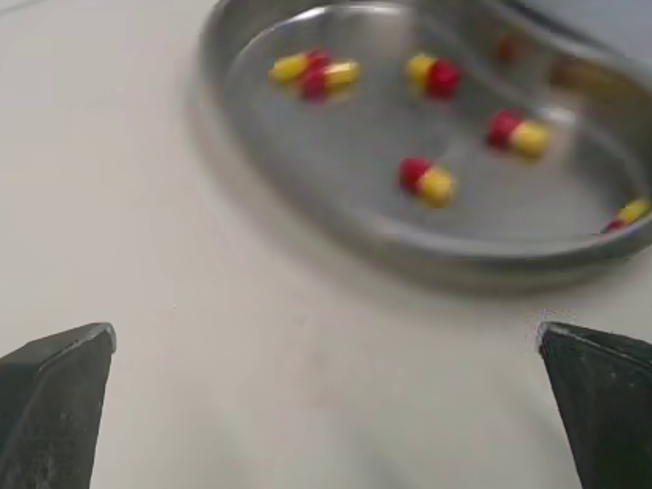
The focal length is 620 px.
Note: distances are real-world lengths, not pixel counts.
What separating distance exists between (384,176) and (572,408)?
122mm

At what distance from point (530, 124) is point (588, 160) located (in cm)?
2.2

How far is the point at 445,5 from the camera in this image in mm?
246

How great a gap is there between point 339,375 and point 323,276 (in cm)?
3.2

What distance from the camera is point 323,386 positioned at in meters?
0.152

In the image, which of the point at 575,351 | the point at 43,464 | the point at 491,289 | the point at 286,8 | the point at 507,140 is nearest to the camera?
the point at 43,464

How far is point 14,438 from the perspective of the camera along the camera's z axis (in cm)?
6.1

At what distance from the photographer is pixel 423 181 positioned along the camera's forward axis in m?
0.197

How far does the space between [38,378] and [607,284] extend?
0.153m

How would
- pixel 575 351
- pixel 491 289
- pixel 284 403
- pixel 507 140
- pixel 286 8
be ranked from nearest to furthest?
pixel 575 351
pixel 284 403
pixel 491 289
pixel 507 140
pixel 286 8

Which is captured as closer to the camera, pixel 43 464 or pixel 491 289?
pixel 43 464

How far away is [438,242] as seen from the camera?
0.167 metres

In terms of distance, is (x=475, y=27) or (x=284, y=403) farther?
(x=475, y=27)

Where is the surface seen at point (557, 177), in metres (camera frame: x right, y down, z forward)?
(0.072, -0.021, 0.201)

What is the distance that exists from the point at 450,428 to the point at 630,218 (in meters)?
0.084

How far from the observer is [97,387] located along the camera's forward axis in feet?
0.302

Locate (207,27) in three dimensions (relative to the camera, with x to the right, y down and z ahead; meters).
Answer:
(-0.044, -0.080, 0.231)

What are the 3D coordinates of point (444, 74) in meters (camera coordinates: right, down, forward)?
(0.041, -0.060, 0.226)

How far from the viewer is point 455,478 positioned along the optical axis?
13.9 centimetres

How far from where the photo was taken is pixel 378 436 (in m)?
0.145

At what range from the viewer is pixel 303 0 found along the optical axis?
25.8 centimetres

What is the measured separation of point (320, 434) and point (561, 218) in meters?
0.099

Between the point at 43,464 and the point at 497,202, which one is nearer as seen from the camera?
the point at 43,464
